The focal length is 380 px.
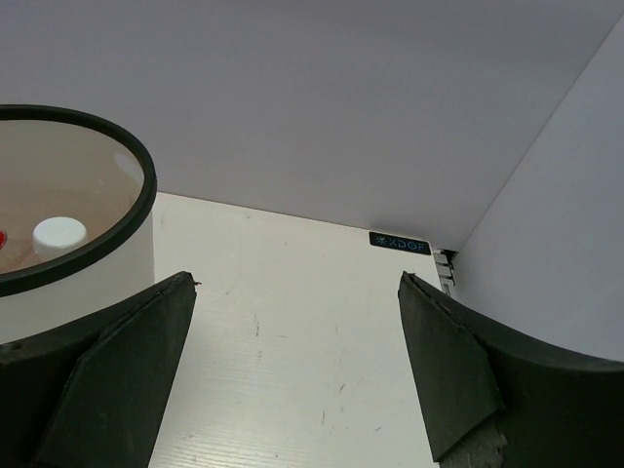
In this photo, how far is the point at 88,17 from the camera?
17.76 inches

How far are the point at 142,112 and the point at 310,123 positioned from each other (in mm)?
236

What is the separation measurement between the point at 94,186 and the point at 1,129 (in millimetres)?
80

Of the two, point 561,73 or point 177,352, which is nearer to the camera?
point 177,352

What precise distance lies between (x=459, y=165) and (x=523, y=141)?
0.090 m

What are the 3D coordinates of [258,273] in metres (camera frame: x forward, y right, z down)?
(0.555, -0.078, 0.049)

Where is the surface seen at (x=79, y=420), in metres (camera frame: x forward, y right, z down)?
(0.076, -0.047, 0.036)

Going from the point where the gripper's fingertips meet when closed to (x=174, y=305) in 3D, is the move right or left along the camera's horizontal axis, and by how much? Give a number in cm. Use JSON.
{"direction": "left", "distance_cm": 4.0}

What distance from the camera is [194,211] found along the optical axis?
615mm

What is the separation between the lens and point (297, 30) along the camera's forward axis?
0.454 meters

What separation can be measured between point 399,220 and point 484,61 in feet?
0.895

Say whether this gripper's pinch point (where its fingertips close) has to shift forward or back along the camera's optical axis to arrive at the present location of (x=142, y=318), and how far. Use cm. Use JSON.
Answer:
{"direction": "back", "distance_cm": 4.6}

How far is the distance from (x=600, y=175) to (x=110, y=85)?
613 millimetres

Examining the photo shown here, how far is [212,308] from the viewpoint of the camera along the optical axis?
498mm

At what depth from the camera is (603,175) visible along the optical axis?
0.418 m

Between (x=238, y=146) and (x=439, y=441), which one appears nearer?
(x=439, y=441)

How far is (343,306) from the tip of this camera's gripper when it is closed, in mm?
406

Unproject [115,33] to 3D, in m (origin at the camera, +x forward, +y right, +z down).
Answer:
(0.462, -0.241, -0.252)

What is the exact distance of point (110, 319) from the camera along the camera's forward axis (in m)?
0.094

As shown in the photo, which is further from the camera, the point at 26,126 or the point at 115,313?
the point at 26,126

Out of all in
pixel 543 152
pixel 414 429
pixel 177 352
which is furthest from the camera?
pixel 543 152

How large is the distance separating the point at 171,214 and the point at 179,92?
0.616ft

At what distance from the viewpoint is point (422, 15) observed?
43.7 cm

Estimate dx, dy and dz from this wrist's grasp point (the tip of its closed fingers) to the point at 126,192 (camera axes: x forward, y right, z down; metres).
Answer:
(0.192, -0.161, -0.059)

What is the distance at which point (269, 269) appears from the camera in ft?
1.850

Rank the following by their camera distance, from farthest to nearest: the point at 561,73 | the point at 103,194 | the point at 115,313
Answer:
the point at 561,73 → the point at 103,194 → the point at 115,313

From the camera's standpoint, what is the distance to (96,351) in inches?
3.20
